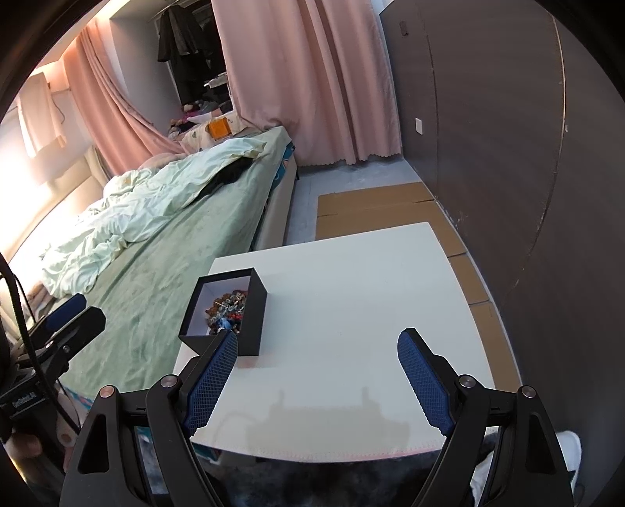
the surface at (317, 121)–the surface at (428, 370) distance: 68.1 inches
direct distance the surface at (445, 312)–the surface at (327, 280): 7.4 inches
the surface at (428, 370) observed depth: 3.0 inches
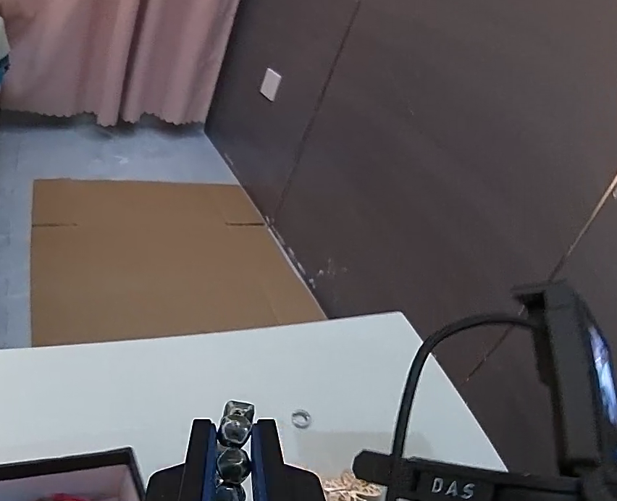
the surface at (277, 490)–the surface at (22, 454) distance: 7.6 inches
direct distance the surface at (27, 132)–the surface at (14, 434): 60.5 inches
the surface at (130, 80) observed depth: 56.1 inches
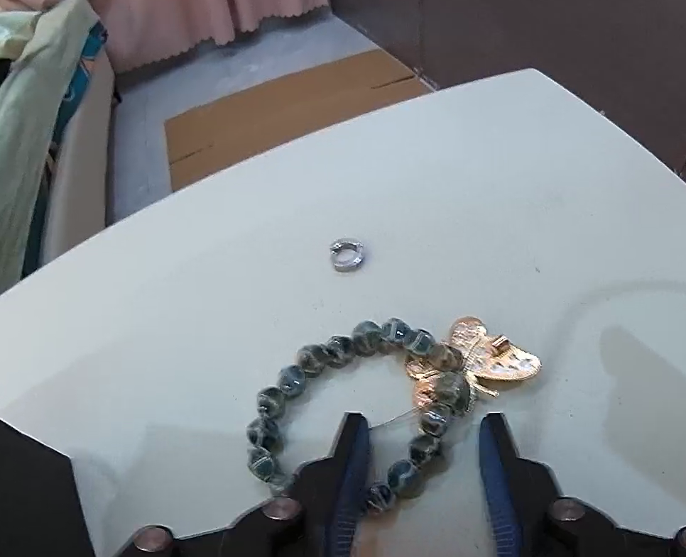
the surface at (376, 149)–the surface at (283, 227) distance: 2.4 inches
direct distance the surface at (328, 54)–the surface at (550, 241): 51.7 inches
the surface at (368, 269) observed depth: 6.4 inches
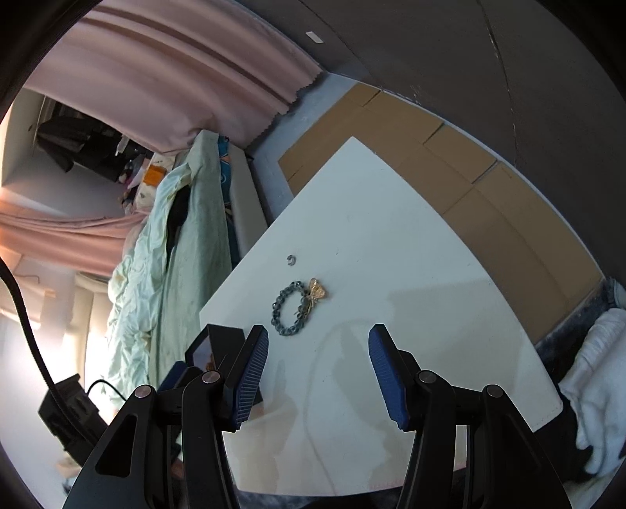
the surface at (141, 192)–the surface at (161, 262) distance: 50.2 inches
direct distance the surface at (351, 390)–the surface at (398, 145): 33.6 inches
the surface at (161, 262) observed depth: 29.7 inches
